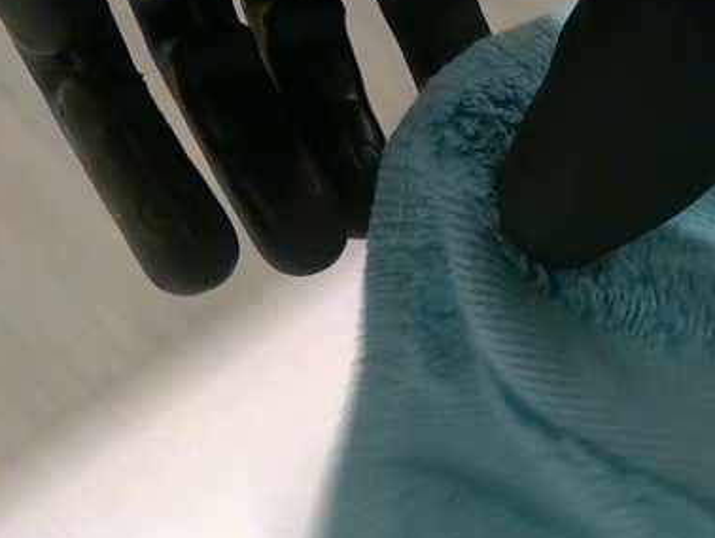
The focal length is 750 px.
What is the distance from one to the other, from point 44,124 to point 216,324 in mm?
187

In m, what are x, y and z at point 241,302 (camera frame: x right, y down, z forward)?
(-0.089, 0.026, 0.578)

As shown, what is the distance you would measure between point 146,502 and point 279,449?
0.09 metres

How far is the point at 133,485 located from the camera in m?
0.45

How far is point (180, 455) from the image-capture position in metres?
0.46

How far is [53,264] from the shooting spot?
536 mm

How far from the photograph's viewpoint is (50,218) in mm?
529

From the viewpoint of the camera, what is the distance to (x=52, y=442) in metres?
0.56

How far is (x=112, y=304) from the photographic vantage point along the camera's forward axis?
0.55 meters

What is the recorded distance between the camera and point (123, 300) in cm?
55.5

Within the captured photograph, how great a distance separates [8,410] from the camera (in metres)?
0.55

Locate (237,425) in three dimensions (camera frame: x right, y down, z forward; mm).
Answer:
(-73, 95, 454)

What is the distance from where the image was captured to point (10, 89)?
505 millimetres

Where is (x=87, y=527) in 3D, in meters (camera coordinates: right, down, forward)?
(-0.157, 0.151, 0.436)
